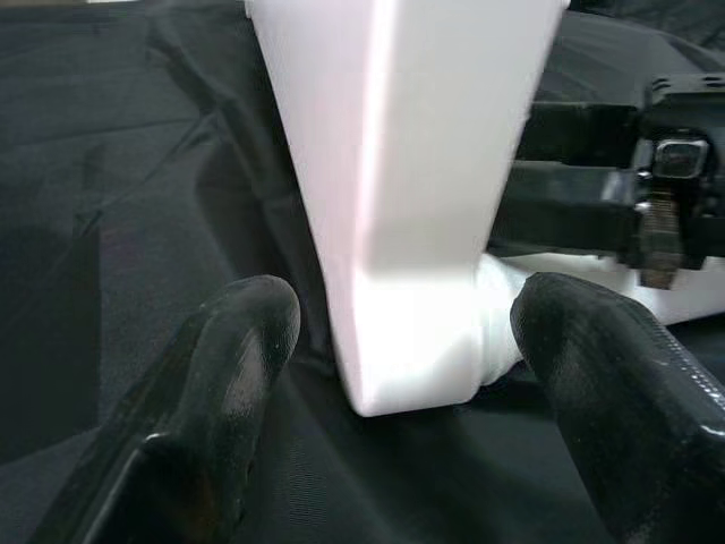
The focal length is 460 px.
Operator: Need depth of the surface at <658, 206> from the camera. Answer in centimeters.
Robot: Roughly 13 cm.
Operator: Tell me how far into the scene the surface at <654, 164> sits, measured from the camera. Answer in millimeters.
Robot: Somewhere near 127 mm.
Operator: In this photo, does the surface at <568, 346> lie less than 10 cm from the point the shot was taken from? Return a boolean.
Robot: true
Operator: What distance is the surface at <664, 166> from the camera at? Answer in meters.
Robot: Somewhere near 0.13 m.
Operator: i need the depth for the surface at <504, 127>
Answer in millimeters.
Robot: About 93 mm from the camera.
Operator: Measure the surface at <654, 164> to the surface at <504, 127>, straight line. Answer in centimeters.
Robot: ~6 cm
